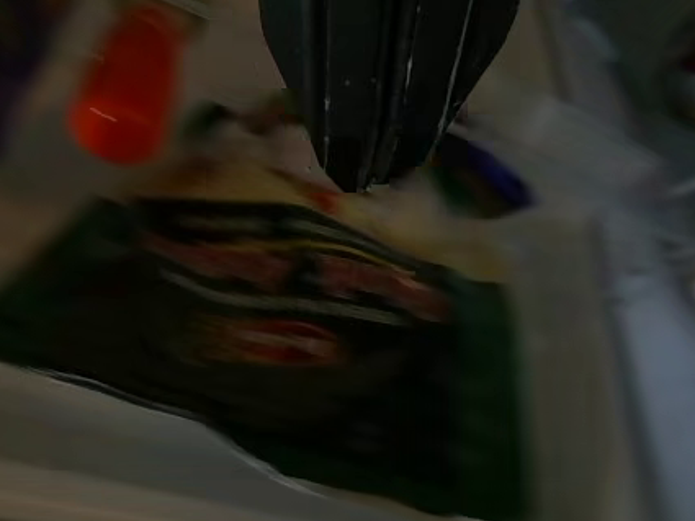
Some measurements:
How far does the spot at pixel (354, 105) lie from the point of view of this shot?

8.2 cm.

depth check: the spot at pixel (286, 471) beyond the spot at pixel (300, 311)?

No.

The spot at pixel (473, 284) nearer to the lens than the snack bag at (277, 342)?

No.

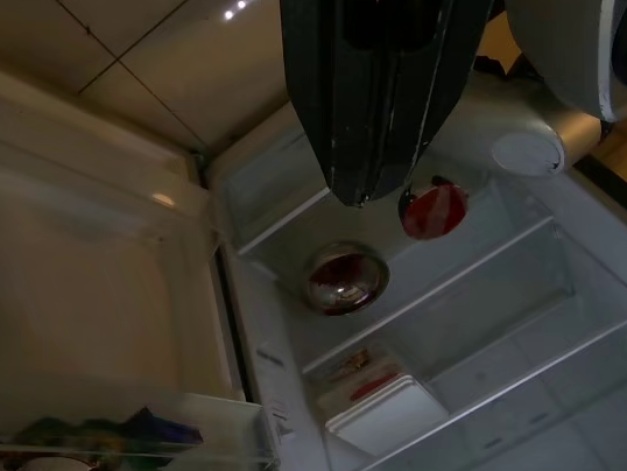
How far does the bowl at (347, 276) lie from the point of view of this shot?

83.7 cm.

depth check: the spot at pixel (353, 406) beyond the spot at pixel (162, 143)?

No.

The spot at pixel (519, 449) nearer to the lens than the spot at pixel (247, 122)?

Yes.

